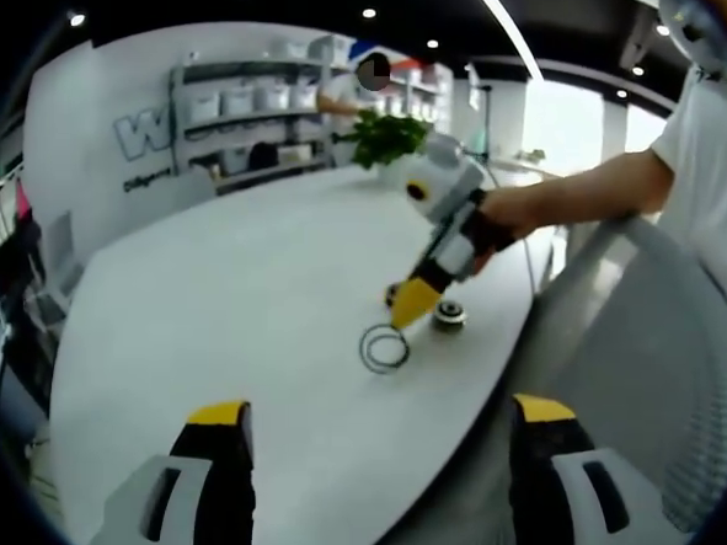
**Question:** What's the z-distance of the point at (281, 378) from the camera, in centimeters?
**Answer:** 23.3

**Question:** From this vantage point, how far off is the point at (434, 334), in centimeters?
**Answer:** 28.0

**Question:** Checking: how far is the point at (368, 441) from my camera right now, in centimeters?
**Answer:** 17.7

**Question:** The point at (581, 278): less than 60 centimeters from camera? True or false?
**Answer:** true

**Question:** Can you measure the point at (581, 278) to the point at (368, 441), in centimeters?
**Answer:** 31.0

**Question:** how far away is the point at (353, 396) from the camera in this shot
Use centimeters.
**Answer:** 21.6

